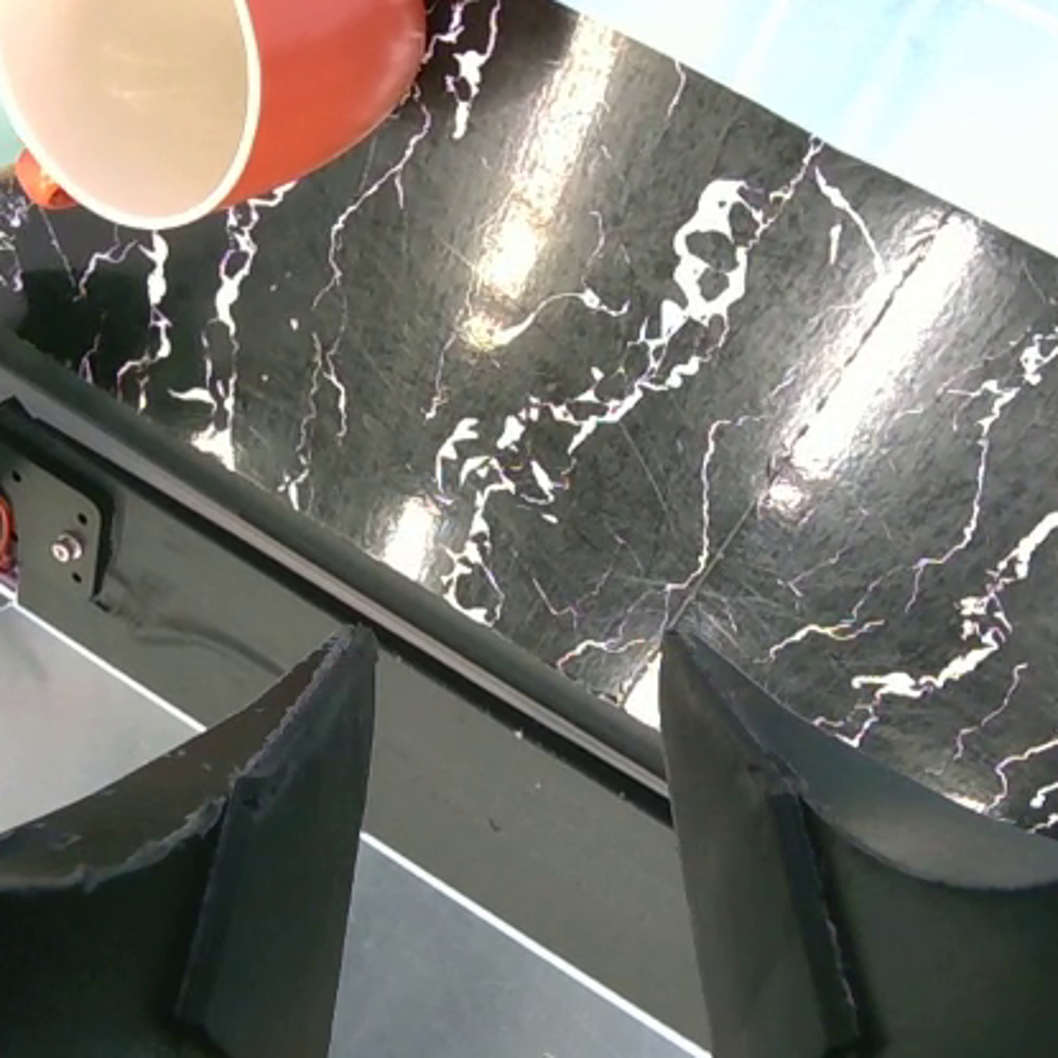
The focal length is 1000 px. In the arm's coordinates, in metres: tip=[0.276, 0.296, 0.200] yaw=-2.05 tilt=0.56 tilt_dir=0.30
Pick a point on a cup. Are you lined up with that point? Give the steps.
Cup: at (184, 52)
Spot straight below the gripper: (772, 317)
Offset right in the image ≈ -0.151 m
Offset up in the image ≈ 0.075 m
Image right, in the arm's axes = (cos(yaw), sin(yaw)) = (cos(-2.05), sin(-2.05)) = (-0.461, -0.887)
Image up, in the arm's axes = (-sin(yaw), cos(yaw)) = (0.887, -0.461)
Move = offset right × image right + offset up × image up = -0.151 × (-0.461, -0.887) + 0.075 × (0.887, -0.461) = (0.136, 0.099) m
Goal = tip + move = (0.276, 0.296) + (0.136, 0.099) = (0.412, 0.395) m
Length of the move = √(0.136² + 0.099²) = 0.168 m
Lined up (within 0.02 m)? 0.168 ≥ 0.02, so no
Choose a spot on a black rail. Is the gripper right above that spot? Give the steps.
Black rail: at (465, 664)
Spot straight below the gripper: (772, 317)
Offset right in the image ≈ -0.115 m
Offset up in the image ≈ -0.168 m
Image right, in the arm's axes = (cos(yaw), sin(yaw)) = (cos(-2.05), sin(-2.05)) = (-0.461, -0.887)
Image up, in the arm's axes = (-sin(yaw), cos(yaw)) = (0.887, -0.461)
Move = offset right × image right + offset up × image up = -0.115 × (-0.461, -0.887) + (-0.168) × (0.887, -0.461) = (-0.096, 0.179) m
Goal = tip + move = (0.276, 0.296) + (-0.096, 0.179) = (0.180, 0.475) m
Length of the move = √((-0.096)² + 0.179²) = 0.203 m
Lined up (within 0.02 m)? 0.203 ≥ 0.02, so no
